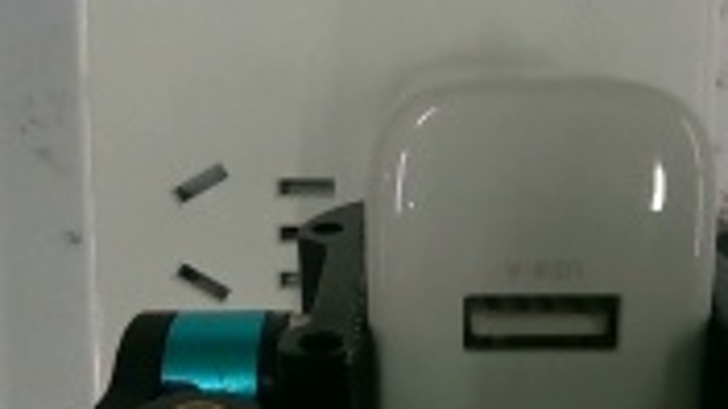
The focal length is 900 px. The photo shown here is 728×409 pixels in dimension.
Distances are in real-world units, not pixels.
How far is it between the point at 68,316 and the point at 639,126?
0.360 feet

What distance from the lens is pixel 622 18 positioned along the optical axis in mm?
120

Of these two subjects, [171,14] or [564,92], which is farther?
[171,14]

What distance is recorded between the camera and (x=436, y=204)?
3.21 inches

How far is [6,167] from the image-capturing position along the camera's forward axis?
0.502 feet

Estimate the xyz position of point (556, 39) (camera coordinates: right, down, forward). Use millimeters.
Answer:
(26, -22, 120)

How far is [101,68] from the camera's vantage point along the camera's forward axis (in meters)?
0.12

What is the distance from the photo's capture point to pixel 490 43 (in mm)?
121

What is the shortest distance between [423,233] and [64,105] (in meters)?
0.09

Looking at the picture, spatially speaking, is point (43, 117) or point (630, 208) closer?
point (630, 208)

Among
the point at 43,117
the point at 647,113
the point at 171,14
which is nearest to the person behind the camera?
the point at 647,113

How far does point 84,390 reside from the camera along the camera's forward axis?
15.7 cm

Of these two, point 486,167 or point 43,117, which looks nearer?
point 486,167

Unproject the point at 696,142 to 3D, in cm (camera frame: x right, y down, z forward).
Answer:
(3.0, -0.6, 8.1)

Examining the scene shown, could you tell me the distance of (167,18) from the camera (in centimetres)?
12.2

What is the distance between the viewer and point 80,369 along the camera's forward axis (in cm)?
15.7

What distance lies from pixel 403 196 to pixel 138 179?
5.4 cm

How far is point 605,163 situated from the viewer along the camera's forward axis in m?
0.08

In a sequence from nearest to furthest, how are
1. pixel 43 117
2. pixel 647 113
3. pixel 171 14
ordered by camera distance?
pixel 647 113
pixel 171 14
pixel 43 117

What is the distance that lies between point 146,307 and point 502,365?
6.0 centimetres

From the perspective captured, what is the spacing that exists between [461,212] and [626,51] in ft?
0.17

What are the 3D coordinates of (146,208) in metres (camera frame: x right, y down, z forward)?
(-0.029, 0.001, 0.124)
